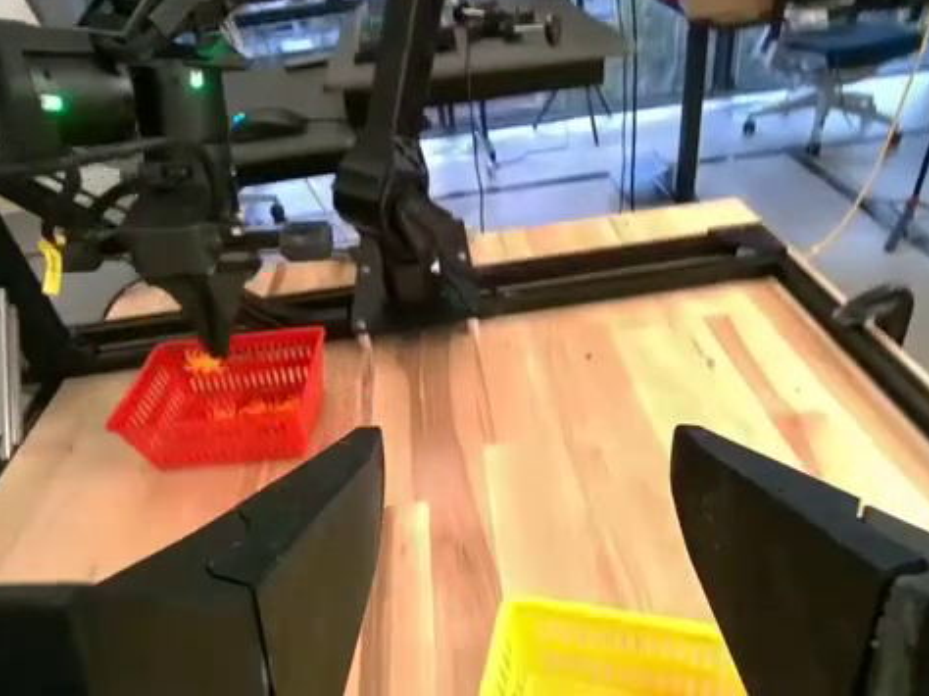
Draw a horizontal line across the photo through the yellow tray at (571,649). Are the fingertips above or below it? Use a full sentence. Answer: The fingertips appear above the yellow tray at (571,649) in the photo.
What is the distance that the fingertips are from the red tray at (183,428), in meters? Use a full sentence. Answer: Right now, the red tray at (183,428) is 0.436 meters from the gripper tips.
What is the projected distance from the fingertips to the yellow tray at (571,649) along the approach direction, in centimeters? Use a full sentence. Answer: The axial distance from the jaws to the yellow tray at (571,649) is 15.7 centimeters.
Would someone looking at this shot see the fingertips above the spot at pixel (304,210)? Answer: No.
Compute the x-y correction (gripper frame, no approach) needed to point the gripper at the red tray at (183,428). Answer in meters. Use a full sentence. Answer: The in-plane displacement from the gripper axis to the red tray at (183,428) amounts to 0.232 meters left and 0.172 meters down.
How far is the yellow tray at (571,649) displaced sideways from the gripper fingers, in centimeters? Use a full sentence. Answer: Seen from the wrist camera, the yellow tray at (571,649) is offset from the fingertips by 3.9 centimeters right.
